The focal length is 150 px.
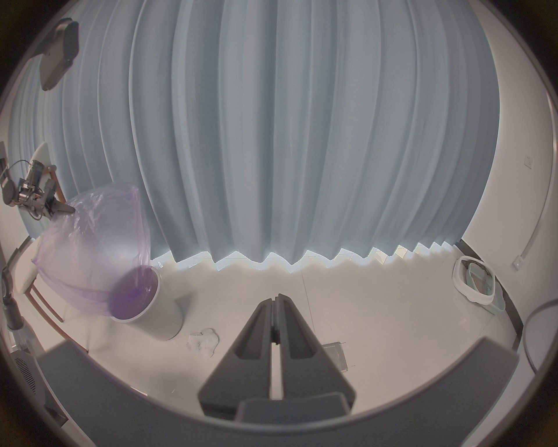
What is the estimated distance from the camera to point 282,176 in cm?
52.4

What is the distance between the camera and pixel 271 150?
47.1cm

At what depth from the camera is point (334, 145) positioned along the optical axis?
0.461 m

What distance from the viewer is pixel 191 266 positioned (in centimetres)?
68.2

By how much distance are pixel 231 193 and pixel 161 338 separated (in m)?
0.602

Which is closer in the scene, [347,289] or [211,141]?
[211,141]

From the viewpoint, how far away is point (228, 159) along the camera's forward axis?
0.487 meters

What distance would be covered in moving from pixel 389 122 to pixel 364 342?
767mm

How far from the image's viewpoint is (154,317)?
308 mm

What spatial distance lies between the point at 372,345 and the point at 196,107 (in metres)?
0.970

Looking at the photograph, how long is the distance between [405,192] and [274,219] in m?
0.584

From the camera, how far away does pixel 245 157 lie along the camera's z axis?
456 mm

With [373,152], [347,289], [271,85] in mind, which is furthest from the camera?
[347,289]

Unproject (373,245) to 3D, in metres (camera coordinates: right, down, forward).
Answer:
(0.477, 0.104, 0.675)

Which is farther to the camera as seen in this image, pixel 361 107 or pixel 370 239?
pixel 370 239

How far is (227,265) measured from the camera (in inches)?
27.70

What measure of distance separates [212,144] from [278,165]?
23.9cm

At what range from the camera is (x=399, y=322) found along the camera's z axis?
430 mm

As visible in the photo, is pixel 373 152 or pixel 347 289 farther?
pixel 347 289

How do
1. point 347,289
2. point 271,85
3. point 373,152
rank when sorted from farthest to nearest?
point 347,289 → point 373,152 → point 271,85

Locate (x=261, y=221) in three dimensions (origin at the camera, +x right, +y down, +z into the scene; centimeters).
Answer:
(-6.4, -1.3, 58.6)

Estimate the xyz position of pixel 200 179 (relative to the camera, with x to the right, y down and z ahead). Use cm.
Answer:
(-27.3, -15.8, 48.3)

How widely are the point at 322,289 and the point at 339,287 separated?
3.03 inches
